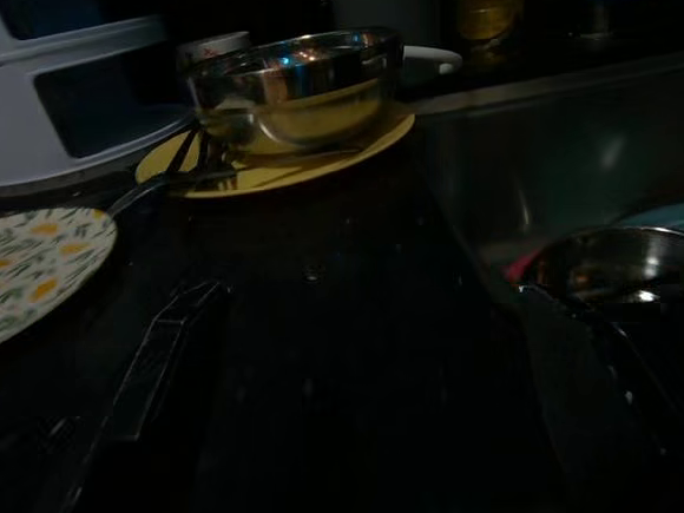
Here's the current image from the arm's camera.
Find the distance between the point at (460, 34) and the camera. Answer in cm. 56.0 cm
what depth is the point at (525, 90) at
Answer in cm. 51.8 cm
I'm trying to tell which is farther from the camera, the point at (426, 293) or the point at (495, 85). the point at (495, 85)
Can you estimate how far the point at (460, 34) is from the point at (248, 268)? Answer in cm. 45.4 cm
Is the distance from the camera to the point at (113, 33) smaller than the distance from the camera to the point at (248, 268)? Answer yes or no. no
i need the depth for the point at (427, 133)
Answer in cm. 51.9 cm
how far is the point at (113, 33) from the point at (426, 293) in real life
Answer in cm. 37.3 cm
